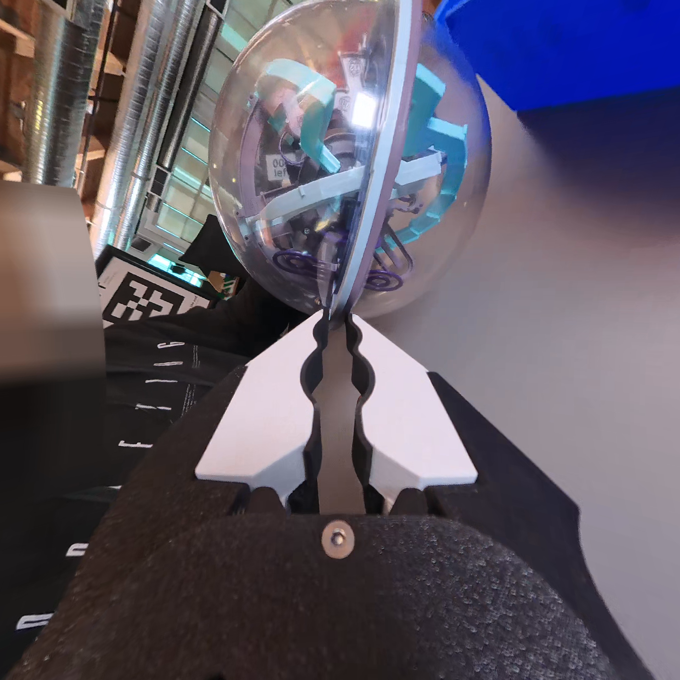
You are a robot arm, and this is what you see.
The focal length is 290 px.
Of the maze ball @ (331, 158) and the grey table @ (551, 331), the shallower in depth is the maze ball.
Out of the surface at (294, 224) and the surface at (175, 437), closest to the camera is the surface at (175, 437).
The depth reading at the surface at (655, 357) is 11.7cm.
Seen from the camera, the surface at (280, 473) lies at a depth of 6.7cm.
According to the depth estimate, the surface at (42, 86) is 255.1cm from the camera.
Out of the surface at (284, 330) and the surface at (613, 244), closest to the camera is the surface at (613, 244).
